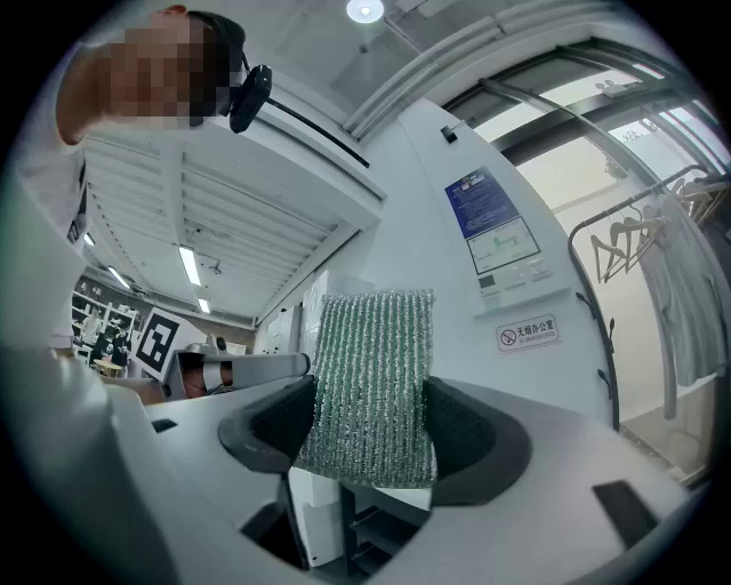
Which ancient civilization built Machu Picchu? The Inca
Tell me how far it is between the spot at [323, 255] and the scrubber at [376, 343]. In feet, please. Roughly 7.0 ft.
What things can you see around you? I can see a striped scrubbing pad in my gripper, a person, a clothes rack with hangers, wall signs, ceiling lights and a black-and-white marker.
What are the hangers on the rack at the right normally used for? Hanging up clothes
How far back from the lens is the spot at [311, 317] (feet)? Roughly 3.3 ft.
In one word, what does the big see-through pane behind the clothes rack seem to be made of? Glass
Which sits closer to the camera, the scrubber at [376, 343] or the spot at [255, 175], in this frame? The scrubber at [376, 343].
